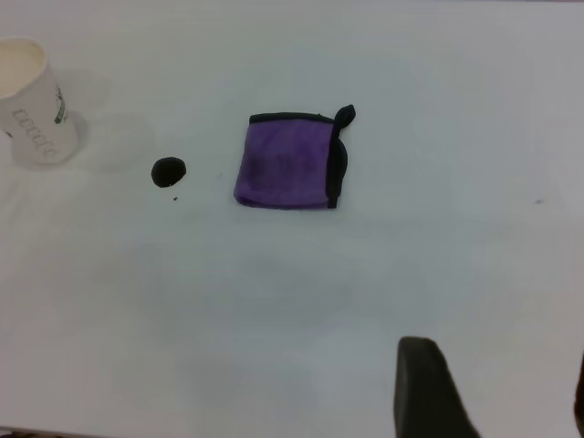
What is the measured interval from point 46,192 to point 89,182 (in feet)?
0.153

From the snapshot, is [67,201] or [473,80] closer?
[67,201]

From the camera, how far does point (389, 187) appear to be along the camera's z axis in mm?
581

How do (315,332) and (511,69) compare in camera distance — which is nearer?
(315,332)

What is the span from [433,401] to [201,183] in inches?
20.65

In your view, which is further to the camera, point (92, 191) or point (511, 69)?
point (511, 69)

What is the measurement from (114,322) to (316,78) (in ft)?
1.200

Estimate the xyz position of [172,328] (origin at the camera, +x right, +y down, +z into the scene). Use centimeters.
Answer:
(-10.5, 9.7, 51.2)

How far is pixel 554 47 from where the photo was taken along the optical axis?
67.3 centimetres

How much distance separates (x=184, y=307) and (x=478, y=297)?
27.1cm

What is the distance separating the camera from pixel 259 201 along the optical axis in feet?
1.882

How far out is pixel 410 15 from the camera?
0.722 m

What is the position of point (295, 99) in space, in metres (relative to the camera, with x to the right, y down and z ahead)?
(0.010, -0.148, 0.658)

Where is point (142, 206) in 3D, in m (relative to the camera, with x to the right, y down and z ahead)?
(-0.153, -0.018, 0.589)

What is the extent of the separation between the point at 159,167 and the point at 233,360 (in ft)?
0.790

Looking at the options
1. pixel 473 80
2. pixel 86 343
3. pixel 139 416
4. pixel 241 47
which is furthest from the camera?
pixel 241 47

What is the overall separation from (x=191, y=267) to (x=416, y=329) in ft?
0.725

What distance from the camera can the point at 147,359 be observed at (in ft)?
1.636

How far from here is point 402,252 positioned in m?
0.539

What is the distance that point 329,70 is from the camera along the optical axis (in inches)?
26.73

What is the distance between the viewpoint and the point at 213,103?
2.175 feet

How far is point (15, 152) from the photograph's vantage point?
0.642 meters

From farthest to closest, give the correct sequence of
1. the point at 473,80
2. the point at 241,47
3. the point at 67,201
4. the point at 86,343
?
1. the point at 241,47
2. the point at 473,80
3. the point at 67,201
4. the point at 86,343
